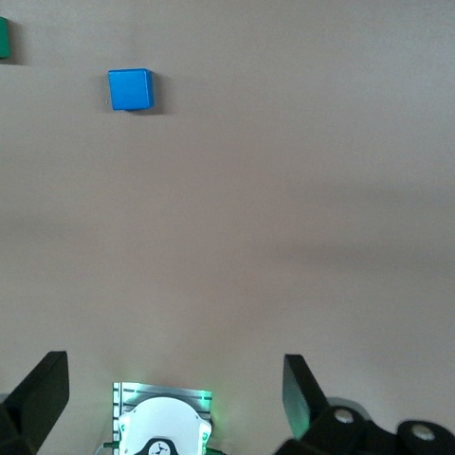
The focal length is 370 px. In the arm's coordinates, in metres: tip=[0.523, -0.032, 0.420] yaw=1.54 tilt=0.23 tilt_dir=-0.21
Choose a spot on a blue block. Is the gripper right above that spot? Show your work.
Blue block: at (131, 85)
Going straight down, the gripper lands at: (205, 174)
Gap right in the image ≈ -0.093 m
Gap up in the image ≈ 0.127 m
Image right, in the arm's axes = (cos(yaw), sin(yaw)) = (cos(1.54), sin(1.54)) = (0.031, 1.000)
Image up, in the arm's axes = (-sin(yaw), cos(yaw)) = (-1.000, 0.031)
Move = gap right × image right + gap up × image up = -0.093 × (0.031, 1.000) + 0.127 × (-1.000, 0.031) = (-0.130, -0.089) m
New position = tip + move = (0.523, -0.032) + (-0.130, -0.089) = (0.393, -0.121) m
Length of the move = √((-0.130)² + (-0.089)²) = 0.158 m
Lined up (within 0.02 m)? 0.158 ≥ 0.02, so no
